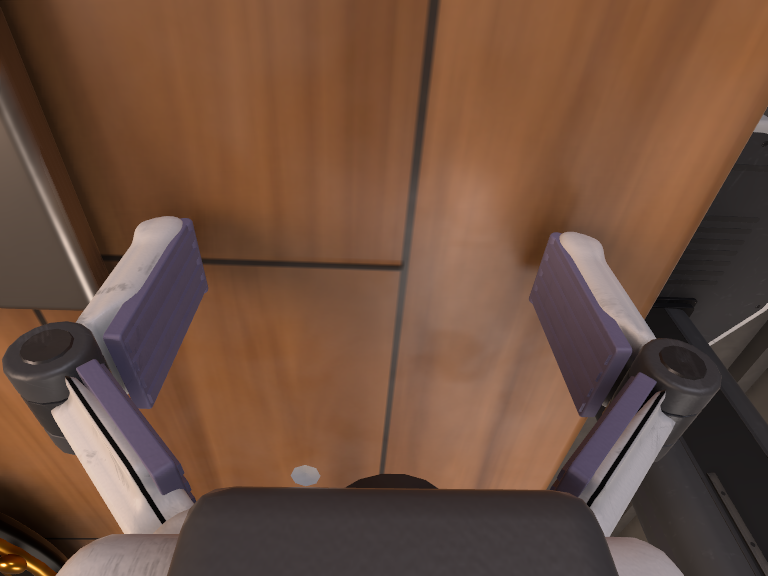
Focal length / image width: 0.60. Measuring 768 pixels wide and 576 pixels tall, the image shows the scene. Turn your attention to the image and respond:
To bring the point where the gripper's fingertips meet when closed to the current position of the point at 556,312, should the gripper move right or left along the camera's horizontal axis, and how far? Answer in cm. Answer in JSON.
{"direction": "right", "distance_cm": 4.9}

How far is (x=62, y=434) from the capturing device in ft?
0.306

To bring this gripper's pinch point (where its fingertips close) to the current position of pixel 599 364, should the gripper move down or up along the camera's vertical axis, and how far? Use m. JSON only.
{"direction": "down", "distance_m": 0.025}

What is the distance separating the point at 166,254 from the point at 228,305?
46 mm

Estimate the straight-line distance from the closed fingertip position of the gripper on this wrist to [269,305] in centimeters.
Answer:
4.3

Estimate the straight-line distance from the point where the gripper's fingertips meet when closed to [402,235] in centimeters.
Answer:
1.2

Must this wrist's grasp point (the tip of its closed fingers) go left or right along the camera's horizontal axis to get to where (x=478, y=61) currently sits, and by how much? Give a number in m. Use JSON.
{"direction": "right", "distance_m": 0.025}

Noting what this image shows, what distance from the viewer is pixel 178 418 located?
7.75 inches

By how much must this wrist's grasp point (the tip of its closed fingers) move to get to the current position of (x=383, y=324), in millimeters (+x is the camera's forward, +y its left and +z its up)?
(28, -3, -21)

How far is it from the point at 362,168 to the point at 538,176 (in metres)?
0.048

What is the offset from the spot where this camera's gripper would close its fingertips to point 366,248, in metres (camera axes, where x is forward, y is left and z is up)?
(0.007, 0.002, 0.004)

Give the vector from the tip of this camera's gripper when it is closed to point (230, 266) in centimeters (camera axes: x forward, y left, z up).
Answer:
(1.0, 4.4, -0.2)

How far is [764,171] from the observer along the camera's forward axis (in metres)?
0.708

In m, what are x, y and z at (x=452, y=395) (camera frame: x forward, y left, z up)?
(0.190, -0.028, -0.043)

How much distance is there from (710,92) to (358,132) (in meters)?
0.086

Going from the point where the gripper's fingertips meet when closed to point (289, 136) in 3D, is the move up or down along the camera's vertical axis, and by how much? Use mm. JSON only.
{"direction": "up", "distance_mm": 30}

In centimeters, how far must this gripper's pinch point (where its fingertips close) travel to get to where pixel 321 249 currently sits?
1.7

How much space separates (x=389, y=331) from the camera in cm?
16.6

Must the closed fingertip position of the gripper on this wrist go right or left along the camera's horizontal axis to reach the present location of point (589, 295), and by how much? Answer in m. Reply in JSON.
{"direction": "right", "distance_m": 0.051}

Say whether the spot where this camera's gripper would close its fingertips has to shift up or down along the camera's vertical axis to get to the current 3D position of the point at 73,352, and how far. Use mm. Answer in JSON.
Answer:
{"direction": "down", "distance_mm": 20}
